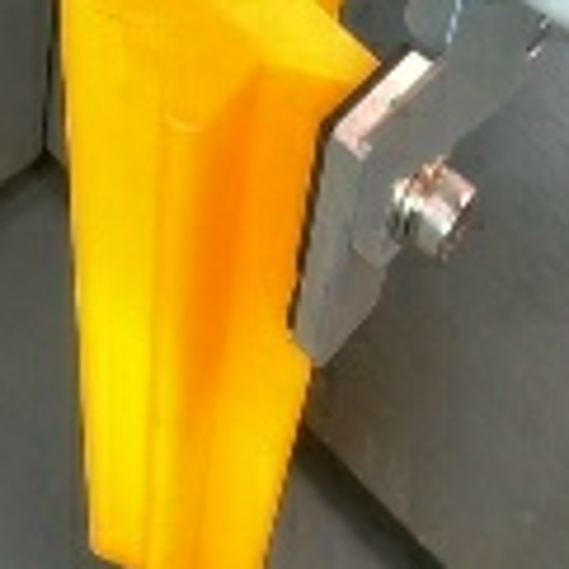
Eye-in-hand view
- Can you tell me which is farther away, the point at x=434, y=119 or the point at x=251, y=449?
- the point at x=251, y=449
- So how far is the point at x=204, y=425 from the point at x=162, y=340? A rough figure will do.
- 1 inch
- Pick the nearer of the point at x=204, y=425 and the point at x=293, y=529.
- the point at x=204, y=425
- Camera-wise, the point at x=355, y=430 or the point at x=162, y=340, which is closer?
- the point at x=162, y=340
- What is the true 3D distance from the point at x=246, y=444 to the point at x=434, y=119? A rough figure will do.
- 3 inches
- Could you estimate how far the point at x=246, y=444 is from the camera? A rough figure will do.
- 7 inches
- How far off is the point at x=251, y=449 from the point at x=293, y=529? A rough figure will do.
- 3 inches
